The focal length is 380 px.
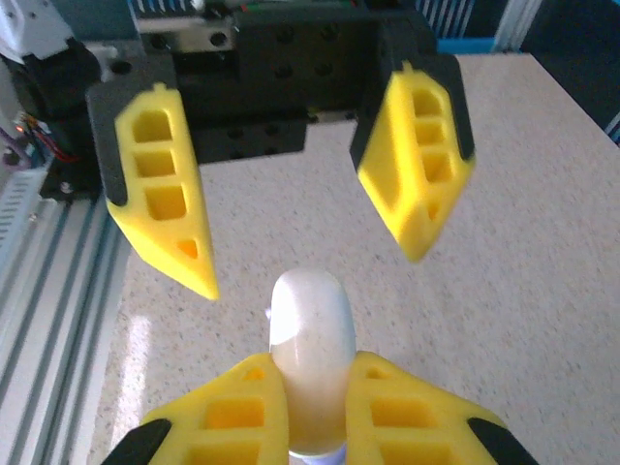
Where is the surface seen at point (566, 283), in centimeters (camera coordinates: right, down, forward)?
(28.7, 5.3, 42.3)

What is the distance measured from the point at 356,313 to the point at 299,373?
0.319 meters

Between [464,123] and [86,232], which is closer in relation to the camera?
[464,123]

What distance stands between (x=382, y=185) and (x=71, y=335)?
0.361 m

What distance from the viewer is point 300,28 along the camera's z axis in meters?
0.129

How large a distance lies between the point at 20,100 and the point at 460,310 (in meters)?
0.541

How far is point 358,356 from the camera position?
8.5 cm

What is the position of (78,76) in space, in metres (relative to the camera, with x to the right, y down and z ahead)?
(-0.275, -0.190, 0.444)

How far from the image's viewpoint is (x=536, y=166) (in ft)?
1.790

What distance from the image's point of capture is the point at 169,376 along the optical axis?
345 mm

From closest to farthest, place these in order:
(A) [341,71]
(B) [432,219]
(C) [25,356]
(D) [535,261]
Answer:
(B) [432,219] < (A) [341,71] < (C) [25,356] < (D) [535,261]

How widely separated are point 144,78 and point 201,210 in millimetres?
46

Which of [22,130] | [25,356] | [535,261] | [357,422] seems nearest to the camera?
[357,422]

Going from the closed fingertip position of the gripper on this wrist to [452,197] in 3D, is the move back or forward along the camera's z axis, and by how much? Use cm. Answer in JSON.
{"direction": "forward", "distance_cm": 3.3}

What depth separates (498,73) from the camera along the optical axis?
70.4cm

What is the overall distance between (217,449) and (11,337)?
1.360ft

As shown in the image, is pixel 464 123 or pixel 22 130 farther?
pixel 22 130

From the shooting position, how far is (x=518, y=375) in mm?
358

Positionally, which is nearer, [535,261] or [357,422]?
[357,422]

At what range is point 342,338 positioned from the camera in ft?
0.281

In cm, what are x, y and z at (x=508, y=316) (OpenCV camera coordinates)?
(20.7, 8.4, 39.6)

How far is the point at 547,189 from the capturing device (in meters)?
0.517

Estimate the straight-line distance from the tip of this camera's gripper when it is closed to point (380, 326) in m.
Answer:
0.304

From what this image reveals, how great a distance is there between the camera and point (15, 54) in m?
0.388

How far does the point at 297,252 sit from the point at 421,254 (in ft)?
1.020

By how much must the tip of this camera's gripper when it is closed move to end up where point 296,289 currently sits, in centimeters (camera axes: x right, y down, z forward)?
(-0.5, -2.2, 0.1)

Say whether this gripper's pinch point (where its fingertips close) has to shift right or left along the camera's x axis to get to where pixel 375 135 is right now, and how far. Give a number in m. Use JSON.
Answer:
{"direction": "right", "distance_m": 0.024}
